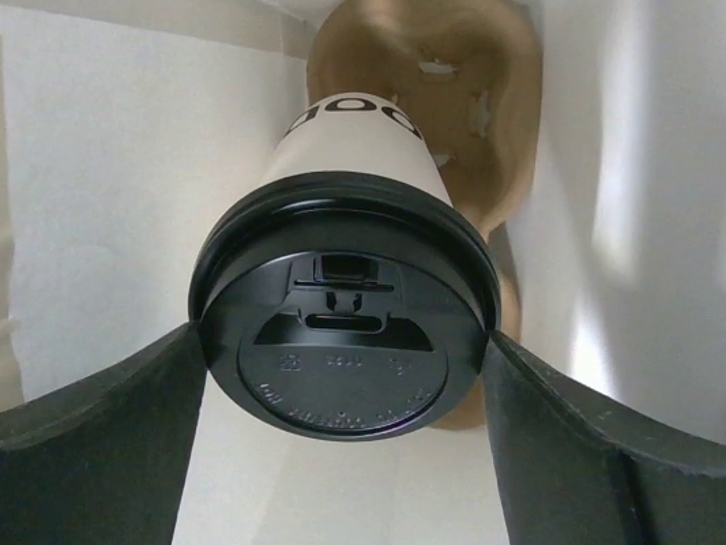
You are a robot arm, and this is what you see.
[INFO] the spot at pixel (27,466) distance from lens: 6.7 cm
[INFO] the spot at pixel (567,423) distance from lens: 8.3 cm
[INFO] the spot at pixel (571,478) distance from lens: 8.1 cm
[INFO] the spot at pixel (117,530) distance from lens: 9.2 cm
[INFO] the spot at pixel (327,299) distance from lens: 13.3 cm
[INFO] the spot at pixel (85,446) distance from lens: 8.1 cm
